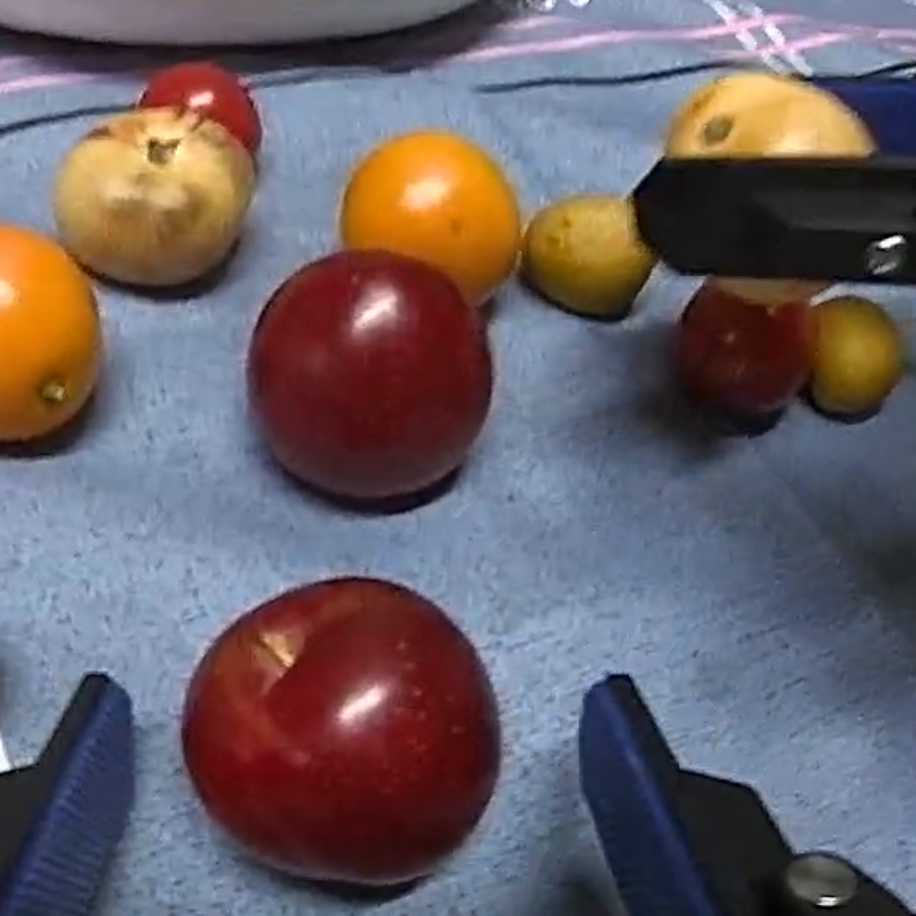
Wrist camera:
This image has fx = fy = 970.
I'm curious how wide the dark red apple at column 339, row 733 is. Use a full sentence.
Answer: A grasp on the dark red apple at column 339, row 733 requires a jaw opening of about 0.038 metres.
